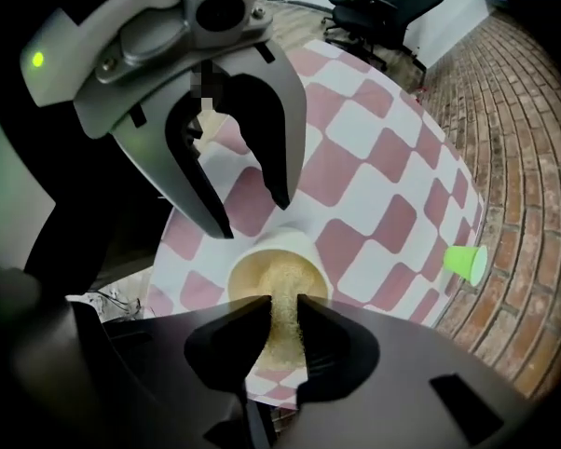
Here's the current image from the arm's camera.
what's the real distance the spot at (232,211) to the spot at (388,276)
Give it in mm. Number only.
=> 266
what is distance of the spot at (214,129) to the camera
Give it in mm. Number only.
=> 195
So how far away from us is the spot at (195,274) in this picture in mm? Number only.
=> 203
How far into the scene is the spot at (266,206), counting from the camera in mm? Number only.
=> 191
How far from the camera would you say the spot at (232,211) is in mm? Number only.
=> 193
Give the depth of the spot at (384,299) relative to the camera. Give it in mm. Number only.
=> 193
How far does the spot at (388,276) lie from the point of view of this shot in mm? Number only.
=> 190
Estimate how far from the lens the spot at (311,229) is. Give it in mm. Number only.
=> 190
